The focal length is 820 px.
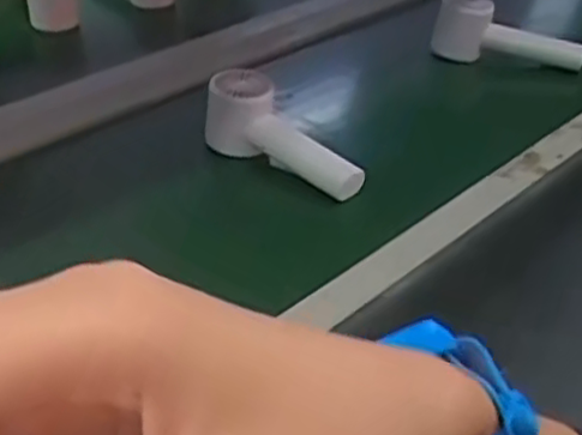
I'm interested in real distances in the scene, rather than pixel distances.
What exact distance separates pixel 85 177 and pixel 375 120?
1.440 feet

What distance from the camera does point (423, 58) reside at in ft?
2.96

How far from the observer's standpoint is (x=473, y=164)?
1085mm

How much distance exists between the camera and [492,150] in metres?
1.05

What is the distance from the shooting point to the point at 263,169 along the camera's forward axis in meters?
0.67

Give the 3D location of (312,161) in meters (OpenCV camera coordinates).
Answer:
(0.017, -0.044, 0.645)

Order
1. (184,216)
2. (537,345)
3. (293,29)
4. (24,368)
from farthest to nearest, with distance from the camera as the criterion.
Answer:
(293,29), (184,216), (537,345), (24,368)

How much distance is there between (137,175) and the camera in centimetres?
71.9

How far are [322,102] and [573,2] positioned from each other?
1.079ft

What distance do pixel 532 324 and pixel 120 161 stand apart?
0.38 meters

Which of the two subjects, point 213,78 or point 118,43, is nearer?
point 213,78

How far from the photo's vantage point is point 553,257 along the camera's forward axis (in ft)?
1.88

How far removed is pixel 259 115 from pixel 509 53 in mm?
343

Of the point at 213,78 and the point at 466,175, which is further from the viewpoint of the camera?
the point at 466,175

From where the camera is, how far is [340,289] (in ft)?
1.82

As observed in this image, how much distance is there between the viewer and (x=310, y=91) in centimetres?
106.8

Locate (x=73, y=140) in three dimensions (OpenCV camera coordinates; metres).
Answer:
(-0.193, -0.068, 0.722)

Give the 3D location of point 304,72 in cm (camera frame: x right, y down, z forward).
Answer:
(1.7, -18.7, 106.4)

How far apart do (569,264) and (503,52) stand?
1.176ft

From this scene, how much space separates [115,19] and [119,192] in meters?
0.40

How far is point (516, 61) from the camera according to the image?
0.87 m

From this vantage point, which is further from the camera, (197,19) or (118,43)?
(197,19)

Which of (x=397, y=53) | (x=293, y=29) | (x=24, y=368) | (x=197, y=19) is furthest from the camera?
(x=197, y=19)
